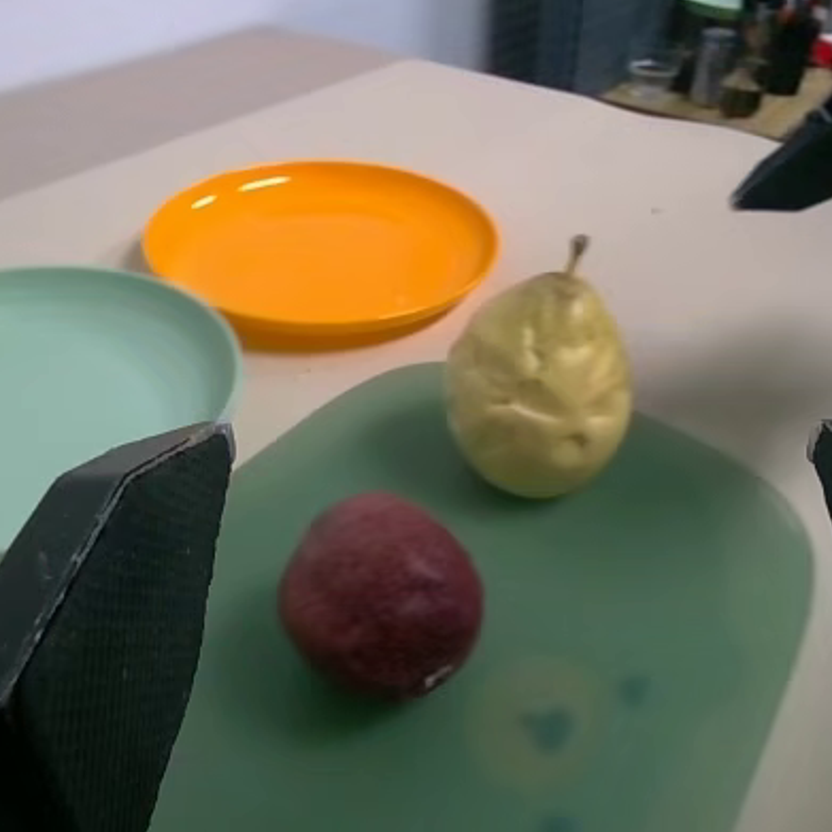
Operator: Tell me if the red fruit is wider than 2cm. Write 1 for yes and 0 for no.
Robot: 1
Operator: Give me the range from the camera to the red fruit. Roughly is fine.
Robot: About 22cm
